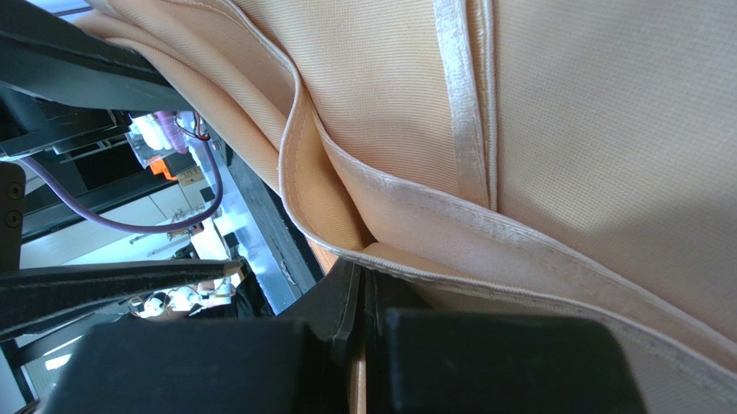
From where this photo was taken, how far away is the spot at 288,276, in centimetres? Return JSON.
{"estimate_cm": 37.5}
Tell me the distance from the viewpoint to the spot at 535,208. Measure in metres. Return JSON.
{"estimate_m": 0.075}
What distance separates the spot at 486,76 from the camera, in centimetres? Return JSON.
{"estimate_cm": 7.1}
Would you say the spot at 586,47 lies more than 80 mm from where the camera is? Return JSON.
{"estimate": false}
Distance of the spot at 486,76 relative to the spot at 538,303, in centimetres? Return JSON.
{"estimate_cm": 4.9}
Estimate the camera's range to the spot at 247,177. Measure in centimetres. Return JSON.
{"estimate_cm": 34.3}
